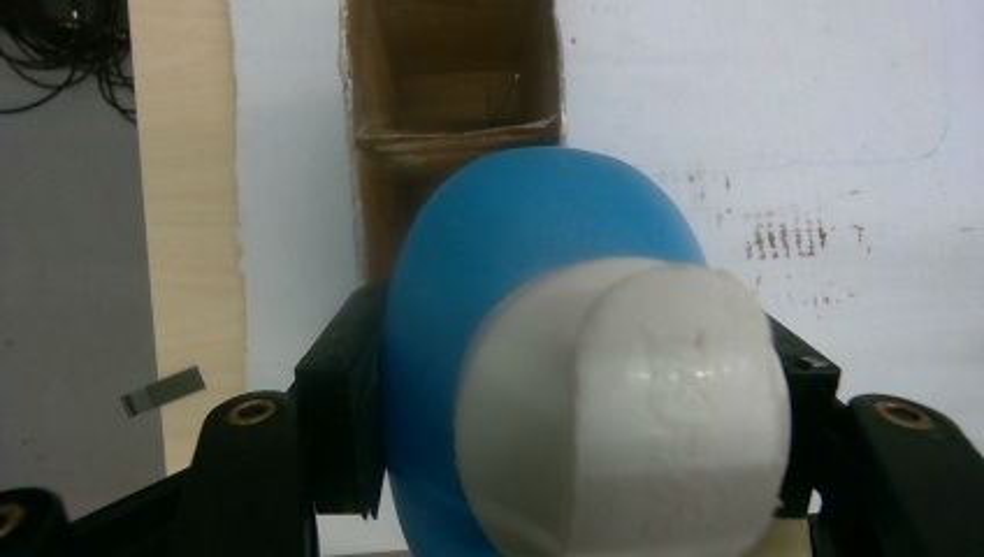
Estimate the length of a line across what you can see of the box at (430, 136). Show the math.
Physical size ≈ 10.3 cm
Edges: (351, 141), (559, 130)
Apparent size = √((559 − 351)² + (141 − 130)²) = 208 px
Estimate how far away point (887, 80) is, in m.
0.43
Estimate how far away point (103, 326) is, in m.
1.06
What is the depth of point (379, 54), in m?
0.31
